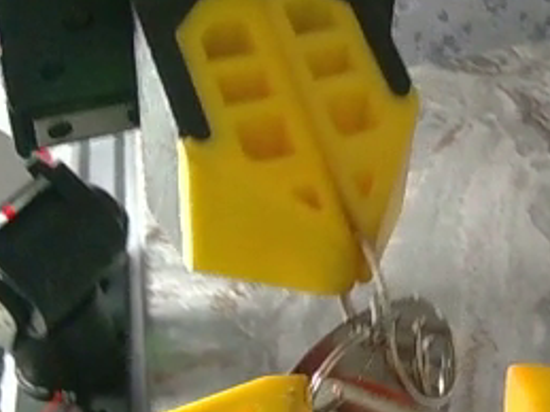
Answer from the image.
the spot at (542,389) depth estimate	84 millimeters
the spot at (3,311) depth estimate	485 millimeters
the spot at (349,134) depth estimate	172 millimeters
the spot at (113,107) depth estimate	214 millimeters
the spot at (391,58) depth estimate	172 millimeters
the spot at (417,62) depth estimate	791 millimeters
